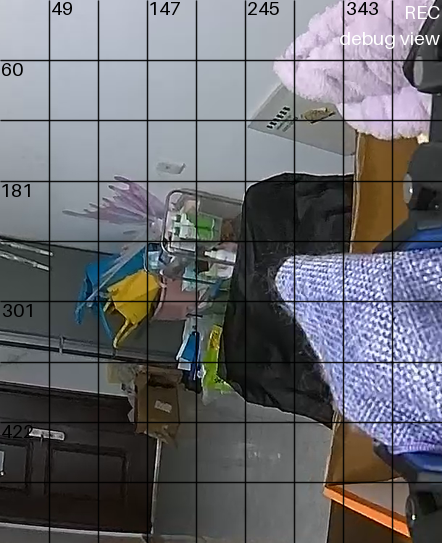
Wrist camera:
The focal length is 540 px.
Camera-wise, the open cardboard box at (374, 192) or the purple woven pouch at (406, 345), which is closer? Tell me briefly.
I'd say the purple woven pouch.

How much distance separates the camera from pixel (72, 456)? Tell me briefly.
4.24 m.

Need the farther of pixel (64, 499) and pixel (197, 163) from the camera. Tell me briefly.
The farther one is pixel (64, 499).

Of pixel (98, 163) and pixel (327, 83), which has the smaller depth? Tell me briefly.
Pixel (327, 83) is closer.

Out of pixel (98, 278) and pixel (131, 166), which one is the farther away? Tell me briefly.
It's pixel (98, 278).

